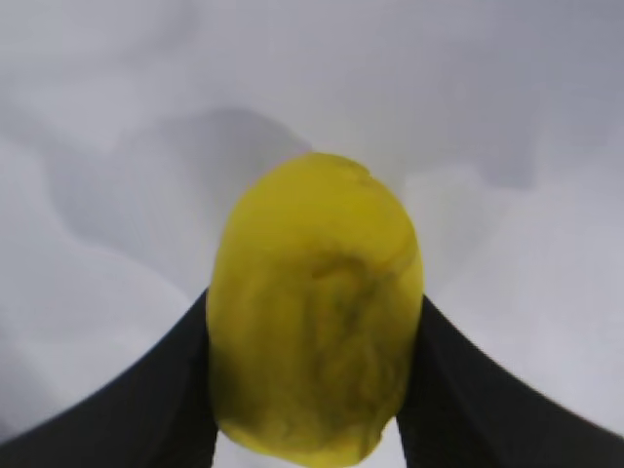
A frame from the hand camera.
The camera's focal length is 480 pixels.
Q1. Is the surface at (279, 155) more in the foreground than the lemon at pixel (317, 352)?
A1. No

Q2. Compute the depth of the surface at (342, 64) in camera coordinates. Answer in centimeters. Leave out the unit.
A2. 11.4

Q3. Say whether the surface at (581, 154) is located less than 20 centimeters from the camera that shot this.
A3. Yes

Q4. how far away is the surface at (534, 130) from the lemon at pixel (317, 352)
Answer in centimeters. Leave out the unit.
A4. 7.4

